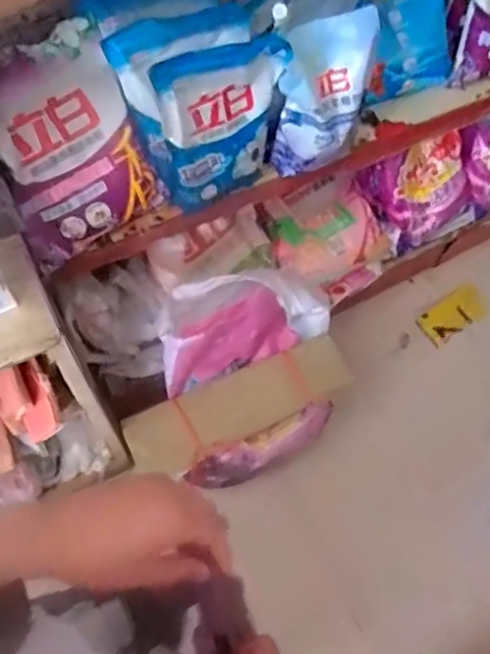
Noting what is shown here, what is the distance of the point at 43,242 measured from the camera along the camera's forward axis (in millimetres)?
889

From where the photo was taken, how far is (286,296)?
1143mm

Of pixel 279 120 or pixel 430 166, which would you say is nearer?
pixel 279 120

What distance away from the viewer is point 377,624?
54.59 inches

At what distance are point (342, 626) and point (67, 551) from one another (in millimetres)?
1185

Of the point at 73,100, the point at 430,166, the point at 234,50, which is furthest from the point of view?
the point at 430,166

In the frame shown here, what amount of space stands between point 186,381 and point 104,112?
0.55m

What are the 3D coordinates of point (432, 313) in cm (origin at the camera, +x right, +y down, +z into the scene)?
(46.5, -3.5, 153.7)

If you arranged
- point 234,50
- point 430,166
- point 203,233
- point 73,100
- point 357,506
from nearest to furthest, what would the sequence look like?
point 234,50
point 73,100
point 203,233
point 430,166
point 357,506

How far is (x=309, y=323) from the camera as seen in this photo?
4.376ft

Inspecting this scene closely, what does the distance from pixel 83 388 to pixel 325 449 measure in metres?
0.77

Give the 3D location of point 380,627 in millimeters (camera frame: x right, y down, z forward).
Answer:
(290, 640, 1379)

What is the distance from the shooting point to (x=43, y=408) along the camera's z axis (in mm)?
965

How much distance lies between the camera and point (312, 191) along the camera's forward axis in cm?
131.1

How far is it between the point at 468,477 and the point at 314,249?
66.1cm

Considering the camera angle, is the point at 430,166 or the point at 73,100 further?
the point at 430,166

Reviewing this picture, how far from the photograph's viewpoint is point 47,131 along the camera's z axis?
87.0 centimetres

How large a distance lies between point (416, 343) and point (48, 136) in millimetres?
1052

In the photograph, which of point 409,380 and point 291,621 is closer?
point 291,621

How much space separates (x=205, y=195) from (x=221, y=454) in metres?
0.51

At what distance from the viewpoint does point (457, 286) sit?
1.57 meters

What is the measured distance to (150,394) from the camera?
135.0 cm

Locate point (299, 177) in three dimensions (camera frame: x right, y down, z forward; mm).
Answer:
(91, -249, 1008)
